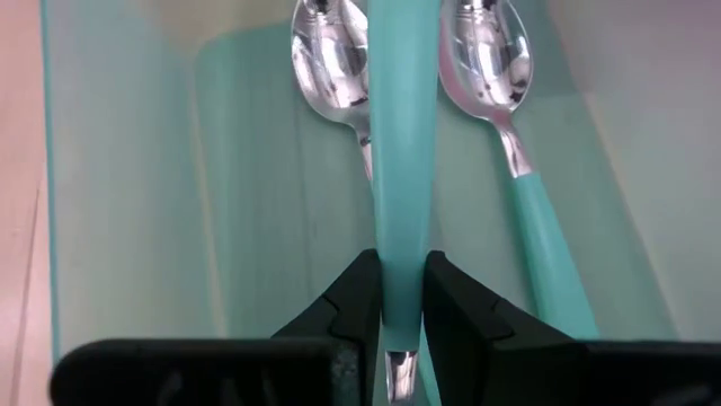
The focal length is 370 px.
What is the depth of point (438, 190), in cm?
15.1
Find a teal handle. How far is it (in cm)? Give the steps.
Position in the image: (561, 300)
Opposite edges: (529, 267), (569, 252)
Span in pixels = √((569 − 529)² + (267 − 252)²) = 43 px
Physical span ≈ 1.6 cm
Depth = focal length × physical span ÷ span in pixels = 370 × 1.6 ÷ 43 = 13.8 cm
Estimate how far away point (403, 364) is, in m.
0.101
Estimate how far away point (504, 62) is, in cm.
14.6
